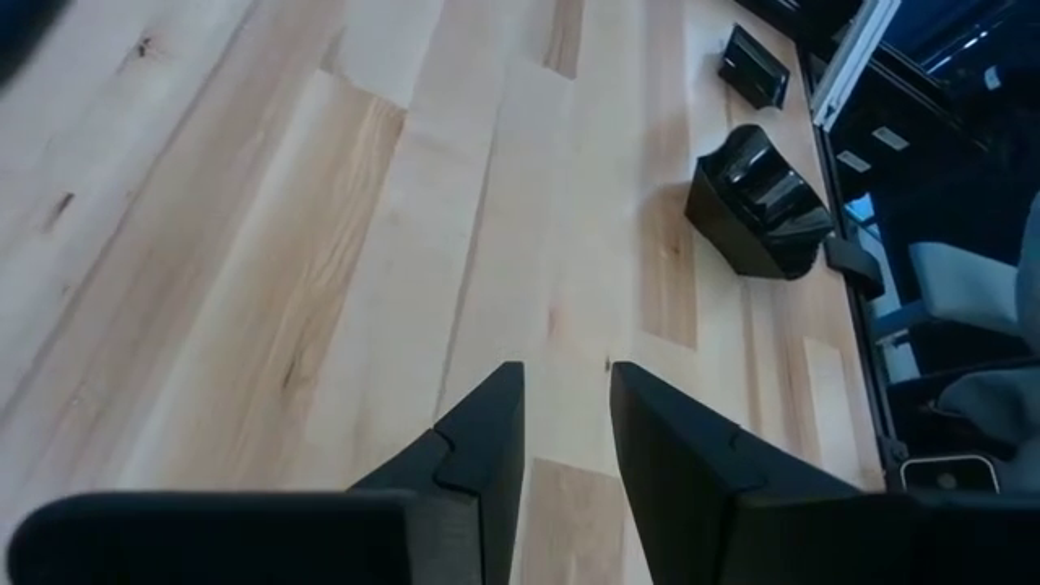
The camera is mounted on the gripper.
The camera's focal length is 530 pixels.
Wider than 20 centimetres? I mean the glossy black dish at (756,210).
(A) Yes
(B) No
B

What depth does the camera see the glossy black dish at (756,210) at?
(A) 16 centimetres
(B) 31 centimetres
B

